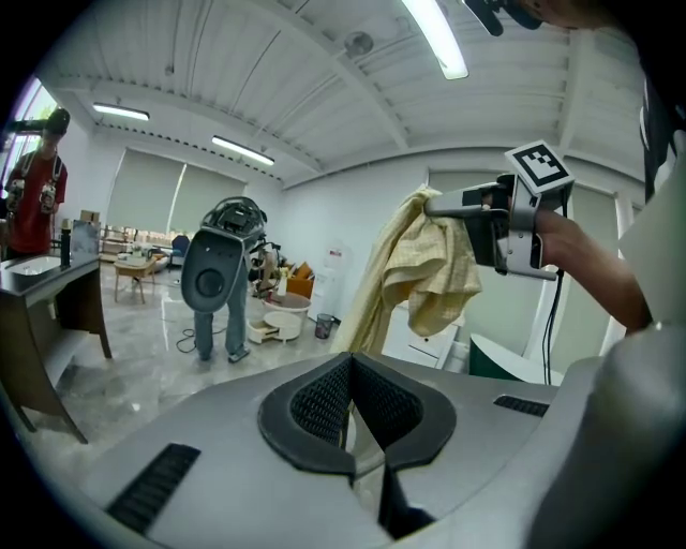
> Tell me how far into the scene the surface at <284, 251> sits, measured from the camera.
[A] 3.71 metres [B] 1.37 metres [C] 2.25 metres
A
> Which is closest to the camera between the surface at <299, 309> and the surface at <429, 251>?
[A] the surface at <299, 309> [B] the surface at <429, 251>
B
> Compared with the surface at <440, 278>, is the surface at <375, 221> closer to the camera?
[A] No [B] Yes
A
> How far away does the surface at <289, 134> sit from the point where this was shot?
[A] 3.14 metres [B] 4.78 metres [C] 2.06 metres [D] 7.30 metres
C
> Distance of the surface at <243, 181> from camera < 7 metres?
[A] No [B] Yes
B
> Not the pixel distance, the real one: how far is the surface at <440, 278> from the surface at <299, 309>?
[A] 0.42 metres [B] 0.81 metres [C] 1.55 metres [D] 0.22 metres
C
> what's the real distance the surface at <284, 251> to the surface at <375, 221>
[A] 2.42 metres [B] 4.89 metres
A
